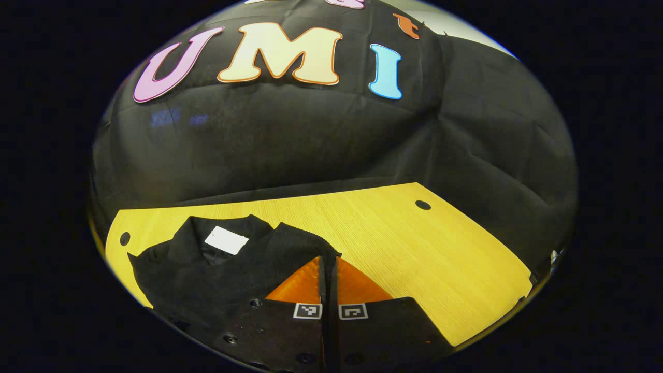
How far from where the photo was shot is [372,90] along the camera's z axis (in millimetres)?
458

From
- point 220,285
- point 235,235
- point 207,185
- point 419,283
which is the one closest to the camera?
point 220,285

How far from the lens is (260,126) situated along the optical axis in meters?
0.368

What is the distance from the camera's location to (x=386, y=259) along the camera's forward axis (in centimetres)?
24.4

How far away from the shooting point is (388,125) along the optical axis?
55.6 centimetres

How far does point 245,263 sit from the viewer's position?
0.614 ft

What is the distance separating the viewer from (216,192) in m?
0.388

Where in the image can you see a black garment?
[202, 274]

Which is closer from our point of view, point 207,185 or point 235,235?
point 235,235

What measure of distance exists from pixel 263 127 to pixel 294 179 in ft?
0.653

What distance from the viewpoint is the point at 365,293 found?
0.077m

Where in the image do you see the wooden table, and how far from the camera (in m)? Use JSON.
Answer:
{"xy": [414, 248], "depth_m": 0.268}

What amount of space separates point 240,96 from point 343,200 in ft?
1.342

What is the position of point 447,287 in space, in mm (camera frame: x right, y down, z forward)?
(199, 194, 176)

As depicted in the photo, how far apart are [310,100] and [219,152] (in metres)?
0.294

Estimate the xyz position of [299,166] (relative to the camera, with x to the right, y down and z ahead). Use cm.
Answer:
(-9.4, -7.3, 47.4)

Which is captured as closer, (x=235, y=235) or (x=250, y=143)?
(x=235, y=235)

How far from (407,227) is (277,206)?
0.977 ft

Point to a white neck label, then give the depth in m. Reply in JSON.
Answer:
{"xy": [226, 240], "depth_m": 0.233}

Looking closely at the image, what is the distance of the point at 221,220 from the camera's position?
0.887 ft
